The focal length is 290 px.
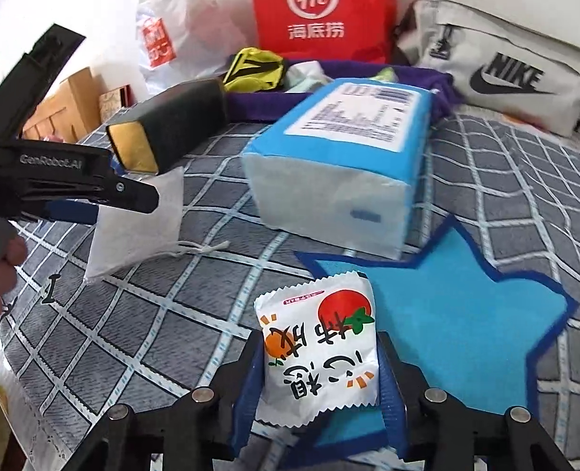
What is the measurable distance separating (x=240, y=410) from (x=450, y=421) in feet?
0.193

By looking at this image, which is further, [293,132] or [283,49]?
[283,49]

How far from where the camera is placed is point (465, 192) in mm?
190

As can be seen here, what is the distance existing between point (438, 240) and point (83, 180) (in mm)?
202

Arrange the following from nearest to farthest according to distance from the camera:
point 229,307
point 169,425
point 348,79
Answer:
1. point 169,425
2. point 229,307
3. point 348,79

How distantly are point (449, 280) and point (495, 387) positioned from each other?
0.204 feet

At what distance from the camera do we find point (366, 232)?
150 millimetres

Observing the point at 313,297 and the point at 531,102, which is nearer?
the point at 313,297

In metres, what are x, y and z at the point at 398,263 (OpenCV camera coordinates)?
(0.058, 0.015, 0.150)

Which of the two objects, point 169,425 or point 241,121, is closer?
point 169,425

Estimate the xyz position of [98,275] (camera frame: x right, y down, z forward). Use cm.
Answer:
(-13.9, 2.5, 17.7)

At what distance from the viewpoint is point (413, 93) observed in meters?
0.198

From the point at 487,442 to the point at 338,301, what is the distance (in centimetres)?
8.0

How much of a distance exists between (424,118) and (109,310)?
239 millimetres

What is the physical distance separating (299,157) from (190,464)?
130 mm

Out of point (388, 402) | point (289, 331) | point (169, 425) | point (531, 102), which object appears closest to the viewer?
point (169, 425)

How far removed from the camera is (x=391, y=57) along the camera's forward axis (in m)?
0.400

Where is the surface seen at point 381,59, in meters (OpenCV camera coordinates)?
(0.138, -0.289, 0.395)

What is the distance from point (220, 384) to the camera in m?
0.082

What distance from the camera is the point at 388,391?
0.271ft

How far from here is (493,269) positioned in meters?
0.136

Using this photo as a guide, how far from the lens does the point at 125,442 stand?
52 millimetres

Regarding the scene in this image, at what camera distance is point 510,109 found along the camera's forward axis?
0.318m
